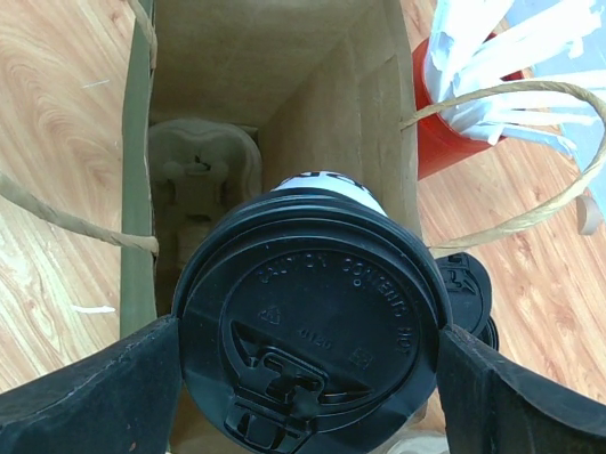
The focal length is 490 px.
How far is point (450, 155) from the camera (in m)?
0.42
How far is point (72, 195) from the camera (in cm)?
40.9
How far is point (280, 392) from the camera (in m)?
0.15
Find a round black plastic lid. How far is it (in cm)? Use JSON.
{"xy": [312, 301], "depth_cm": 13.9}
